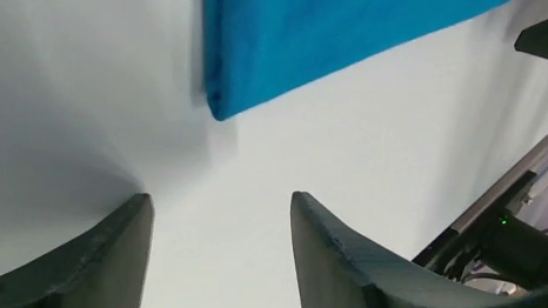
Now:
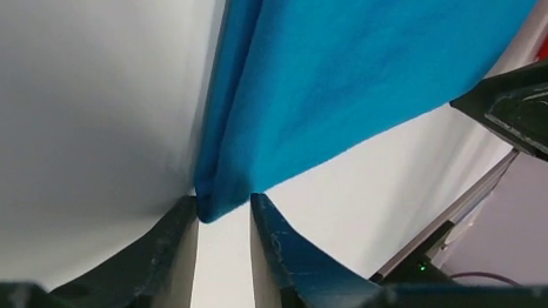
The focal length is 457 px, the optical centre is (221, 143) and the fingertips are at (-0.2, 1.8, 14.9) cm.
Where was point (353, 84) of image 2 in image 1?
out of view
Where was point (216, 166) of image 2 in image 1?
[220, 57]
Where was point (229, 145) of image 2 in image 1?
[229, 25]
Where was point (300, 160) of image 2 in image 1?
[317, 57]
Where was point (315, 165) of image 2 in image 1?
[337, 68]
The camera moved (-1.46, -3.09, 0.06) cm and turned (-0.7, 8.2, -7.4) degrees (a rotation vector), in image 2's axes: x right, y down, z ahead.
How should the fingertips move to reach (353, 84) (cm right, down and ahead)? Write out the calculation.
Same point in image 1: out of view, so can't triangulate
Depth by eye ≈ 16.3 cm
Right of the camera = (x - centre x) * depth / focal length = (353 - 221) * 16.3 / 457 = 4.7 cm
Down from the camera = (y - centre y) * depth / focal length = (84 - 143) * 16.3 / 457 = -2.1 cm
Offset = (right, down, depth) - fingertips = (4.7, -2.1, 16.3) - (-0.2, 1.8, 14.9) = (4.9, -3.9, 1.4) cm
Would the fingertips close on that exact spot? no
